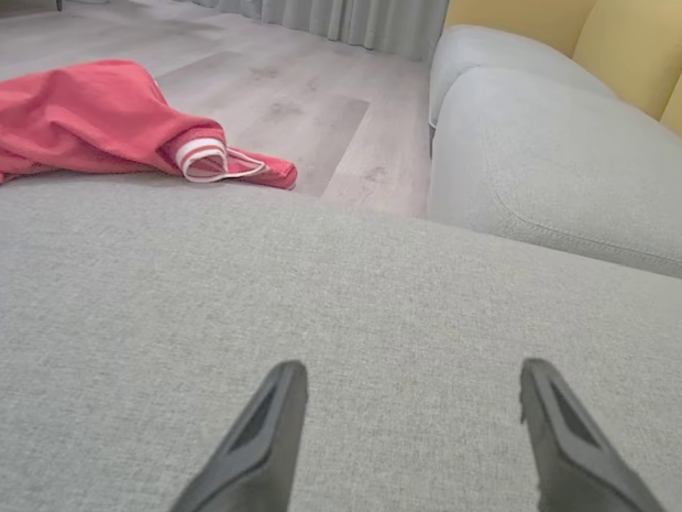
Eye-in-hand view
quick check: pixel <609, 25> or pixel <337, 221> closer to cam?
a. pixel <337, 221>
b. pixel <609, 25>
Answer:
a. pixel <337, 221>
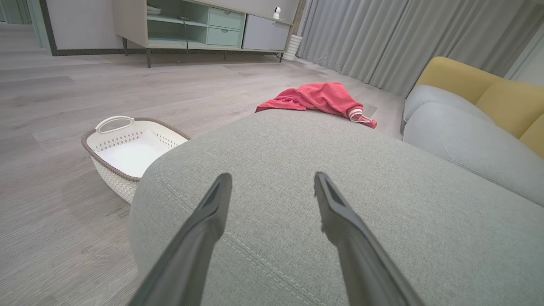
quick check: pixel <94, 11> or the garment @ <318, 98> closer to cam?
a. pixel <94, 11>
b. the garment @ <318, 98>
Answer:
b. the garment @ <318, 98>
